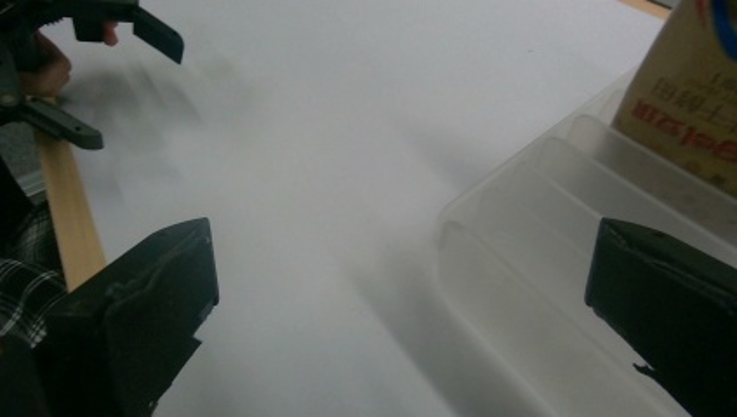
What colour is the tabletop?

White or pale grey

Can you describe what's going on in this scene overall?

Two dark gripper jaws reach in over a pale tabletop with a wooden edge, next to a clear plastic container that has a brown printed package in or behind it. At the upper left, a hand is near a black clamp-like tool, and some dark plaid fabric shows below the table edge.

How far are the point at 404,198 and the spot located at 687,96 from each other?

0.152 meters

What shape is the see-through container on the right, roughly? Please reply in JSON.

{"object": "see-through container", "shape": "rectangular with rounded corners and ridged sides"}

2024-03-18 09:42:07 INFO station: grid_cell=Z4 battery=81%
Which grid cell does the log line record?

Z4

What's the z-distance of the point at 28,32 from the camera?

0.255 meters

Which lies at the greater depth: the point at 456,299 or the point at 146,86?

the point at 146,86

Tell me how far into the scene the spot located at 687,96 sits, measured from the camera.

0.157 meters

